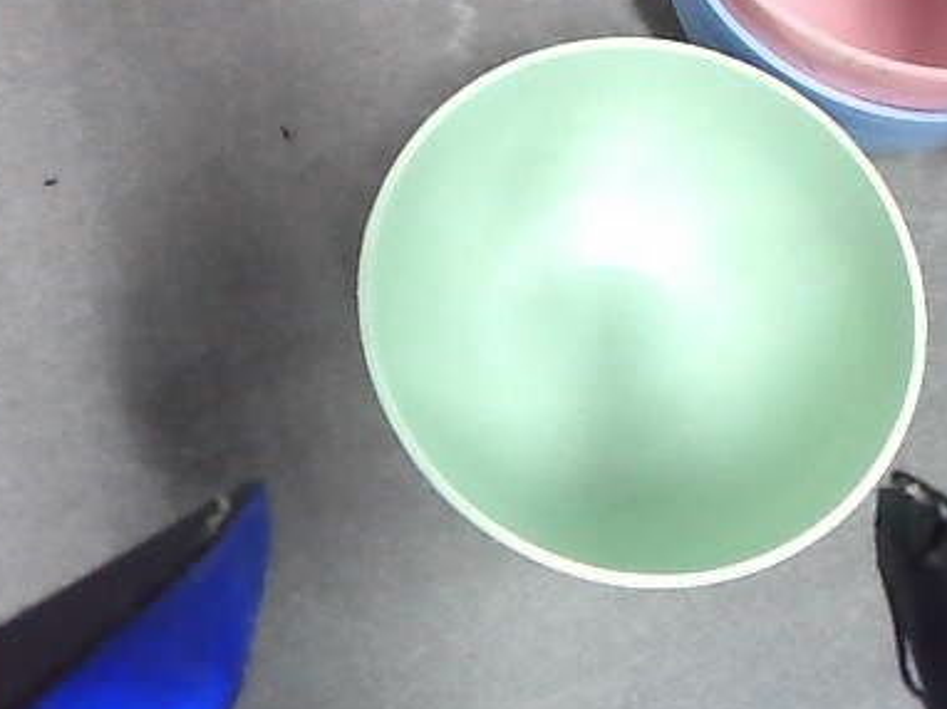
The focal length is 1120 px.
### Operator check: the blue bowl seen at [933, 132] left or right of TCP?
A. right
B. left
A.

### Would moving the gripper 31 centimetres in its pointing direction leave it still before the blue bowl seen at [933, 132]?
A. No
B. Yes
A.

